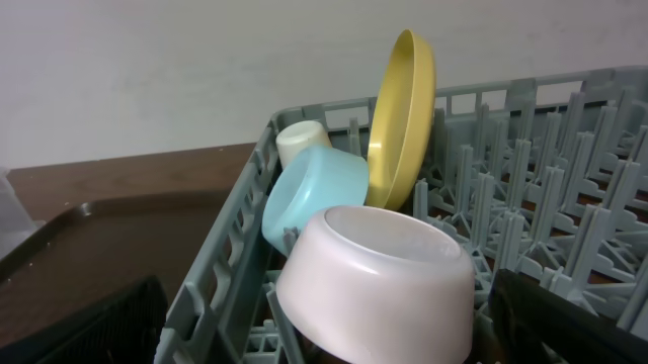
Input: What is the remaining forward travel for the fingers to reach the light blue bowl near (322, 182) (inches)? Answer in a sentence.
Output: Measured along the approach axis, the fingertips are short of the light blue bowl near (322, 182) by 6.5 in.
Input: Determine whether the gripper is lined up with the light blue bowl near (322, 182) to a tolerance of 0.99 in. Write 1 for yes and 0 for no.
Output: 0
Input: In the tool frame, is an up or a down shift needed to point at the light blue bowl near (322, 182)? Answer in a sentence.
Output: In the tool frame, pointing straight at the light blue bowl near (322, 182) requires the gripper to move down.
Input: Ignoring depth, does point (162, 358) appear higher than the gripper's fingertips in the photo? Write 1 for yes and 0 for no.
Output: 0.
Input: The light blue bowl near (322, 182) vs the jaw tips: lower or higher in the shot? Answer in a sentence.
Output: In the shot, the light blue bowl near (322, 182) appears higher than the jaw tips.
